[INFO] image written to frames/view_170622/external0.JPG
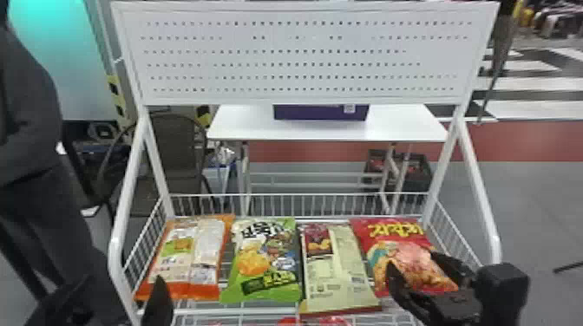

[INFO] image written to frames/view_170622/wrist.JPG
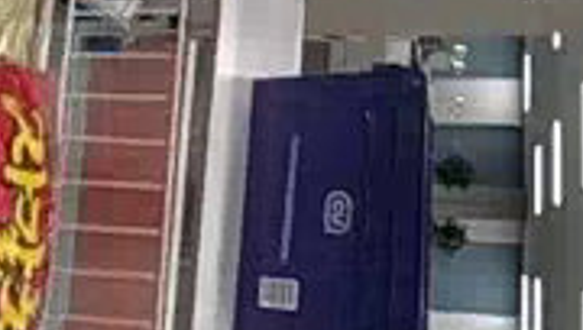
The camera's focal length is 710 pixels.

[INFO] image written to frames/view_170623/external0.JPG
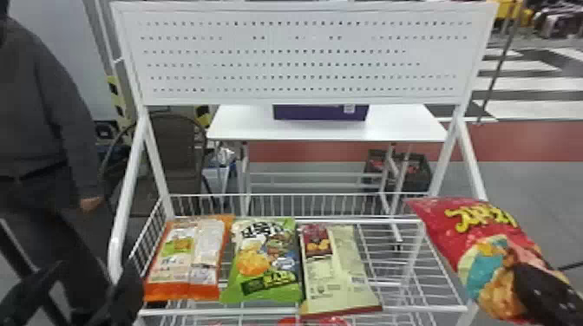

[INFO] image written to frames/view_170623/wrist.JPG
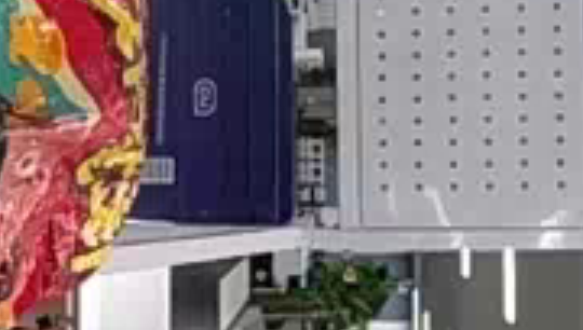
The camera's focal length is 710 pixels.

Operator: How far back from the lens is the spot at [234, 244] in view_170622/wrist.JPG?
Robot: 1.26 m.
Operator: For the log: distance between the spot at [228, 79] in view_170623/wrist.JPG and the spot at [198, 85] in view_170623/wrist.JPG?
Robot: 0.06 m.
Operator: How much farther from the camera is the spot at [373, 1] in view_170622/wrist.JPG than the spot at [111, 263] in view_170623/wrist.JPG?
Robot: 2.05 m.
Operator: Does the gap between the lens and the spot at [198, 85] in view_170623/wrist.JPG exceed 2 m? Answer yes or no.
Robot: No.
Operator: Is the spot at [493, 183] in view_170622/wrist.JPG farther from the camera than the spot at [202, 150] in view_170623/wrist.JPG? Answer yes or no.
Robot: Yes.
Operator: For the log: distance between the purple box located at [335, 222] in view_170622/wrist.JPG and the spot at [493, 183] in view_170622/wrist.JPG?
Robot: 7.75 m.
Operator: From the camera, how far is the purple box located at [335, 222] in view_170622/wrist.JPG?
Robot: 1.24 m.
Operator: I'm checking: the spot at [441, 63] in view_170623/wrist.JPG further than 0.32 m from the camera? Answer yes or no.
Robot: Yes.
